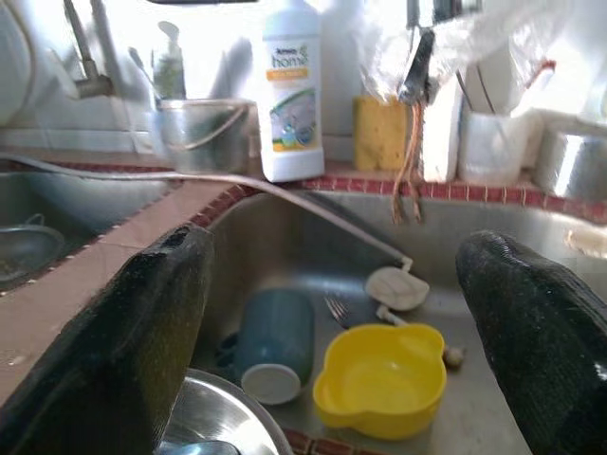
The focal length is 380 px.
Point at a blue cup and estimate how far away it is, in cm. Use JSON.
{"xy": [275, 341], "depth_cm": 36.9}
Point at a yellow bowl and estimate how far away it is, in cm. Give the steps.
Location: (379, 379)
Edges: (315, 382), (446, 382)
Span in pixels = 446 − 315 = 131 px
Actual span ≈ 11.3 cm
Distance = focal length × actual span ÷ span in pixels = 380 × 11.3 ÷ 131 = 32.8 cm
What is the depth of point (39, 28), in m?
0.606
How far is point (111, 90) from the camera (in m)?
0.613
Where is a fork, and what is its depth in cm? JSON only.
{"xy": [337, 307], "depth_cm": 49.3}
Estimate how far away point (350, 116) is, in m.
0.520
